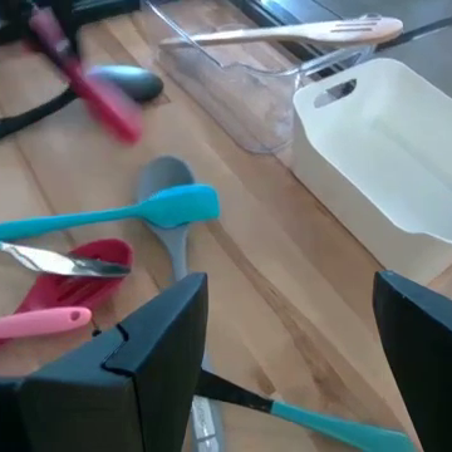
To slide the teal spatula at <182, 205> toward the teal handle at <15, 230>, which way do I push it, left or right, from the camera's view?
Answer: Left.
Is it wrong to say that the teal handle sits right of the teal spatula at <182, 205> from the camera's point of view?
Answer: Yes.
